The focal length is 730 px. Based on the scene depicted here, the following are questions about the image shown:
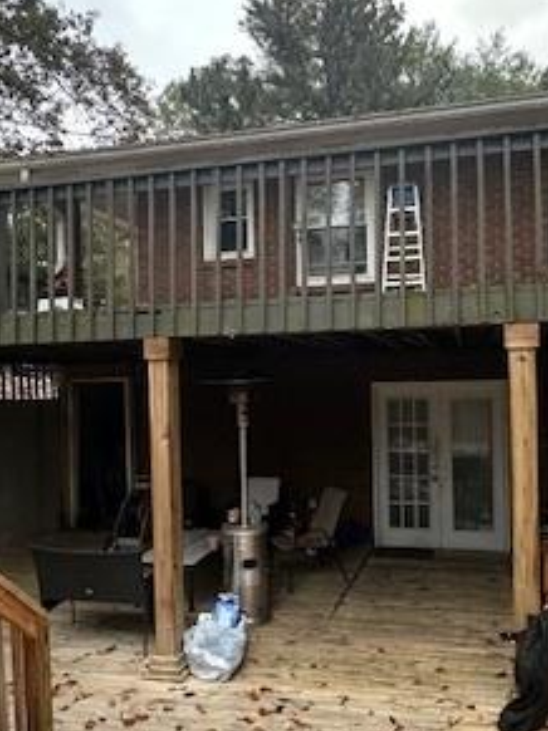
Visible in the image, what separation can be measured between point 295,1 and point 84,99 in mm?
7670

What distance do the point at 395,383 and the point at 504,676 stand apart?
4.40 meters

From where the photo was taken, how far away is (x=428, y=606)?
21.8ft

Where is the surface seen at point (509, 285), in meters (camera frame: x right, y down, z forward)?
(1.65, -0.55, 5.00)

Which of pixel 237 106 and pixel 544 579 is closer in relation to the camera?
pixel 544 579

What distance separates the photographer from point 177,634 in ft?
17.9

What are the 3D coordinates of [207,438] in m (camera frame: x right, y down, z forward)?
(-0.88, 1.00, 9.85)

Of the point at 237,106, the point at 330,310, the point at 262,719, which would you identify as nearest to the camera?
the point at 262,719

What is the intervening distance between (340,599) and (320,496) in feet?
7.62

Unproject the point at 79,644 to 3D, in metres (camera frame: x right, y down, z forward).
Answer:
(-1.61, 2.34, 6.09)

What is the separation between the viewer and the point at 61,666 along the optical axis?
5.56 meters

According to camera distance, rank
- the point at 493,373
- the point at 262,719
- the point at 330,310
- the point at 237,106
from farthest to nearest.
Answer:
the point at 237,106 > the point at 493,373 > the point at 330,310 > the point at 262,719

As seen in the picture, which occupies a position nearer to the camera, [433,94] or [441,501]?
[441,501]

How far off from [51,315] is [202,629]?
2751mm

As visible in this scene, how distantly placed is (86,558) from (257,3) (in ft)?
61.1

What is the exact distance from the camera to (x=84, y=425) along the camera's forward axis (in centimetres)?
1037

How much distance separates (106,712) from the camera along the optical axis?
4701 mm

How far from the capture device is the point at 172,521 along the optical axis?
5566mm

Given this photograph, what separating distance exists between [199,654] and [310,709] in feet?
3.46

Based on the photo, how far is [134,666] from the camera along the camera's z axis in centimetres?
551

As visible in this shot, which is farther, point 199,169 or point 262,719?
point 199,169

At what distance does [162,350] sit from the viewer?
5.74 m

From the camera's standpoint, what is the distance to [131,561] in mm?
5778
